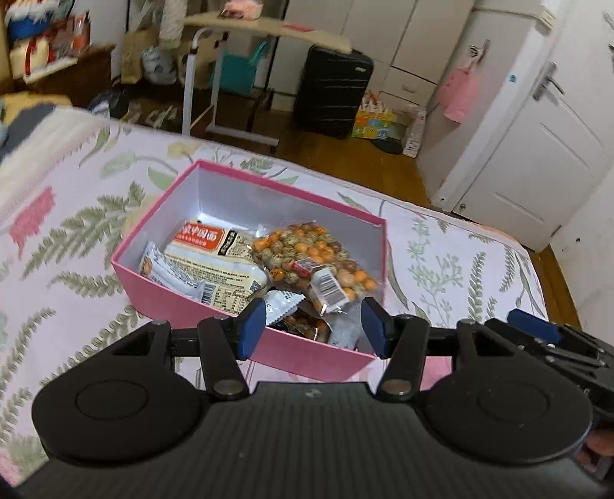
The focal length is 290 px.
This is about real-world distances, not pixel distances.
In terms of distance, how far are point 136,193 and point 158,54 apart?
1.251 meters

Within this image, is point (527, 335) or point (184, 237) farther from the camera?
point (184, 237)

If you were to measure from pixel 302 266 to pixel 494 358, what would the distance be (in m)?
0.236

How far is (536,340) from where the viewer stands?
0.140 m

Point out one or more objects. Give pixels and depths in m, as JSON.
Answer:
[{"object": "bed", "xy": [461, 261], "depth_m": 0.532}]

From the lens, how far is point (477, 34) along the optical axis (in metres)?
1.114

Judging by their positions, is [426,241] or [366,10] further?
[366,10]

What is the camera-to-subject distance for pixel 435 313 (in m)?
0.429

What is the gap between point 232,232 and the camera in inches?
14.27

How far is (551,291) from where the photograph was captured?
1.328m

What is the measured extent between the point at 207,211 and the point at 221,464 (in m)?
0.439

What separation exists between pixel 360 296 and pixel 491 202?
58.17 inches

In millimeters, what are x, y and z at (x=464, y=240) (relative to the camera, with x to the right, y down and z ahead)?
(346, 8, 581)

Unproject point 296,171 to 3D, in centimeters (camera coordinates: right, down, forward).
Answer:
(-2.9, -14.0, 59.7)

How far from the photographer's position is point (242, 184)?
394 mm

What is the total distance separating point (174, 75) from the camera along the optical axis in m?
1.275

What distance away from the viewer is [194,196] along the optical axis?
410 millimetres
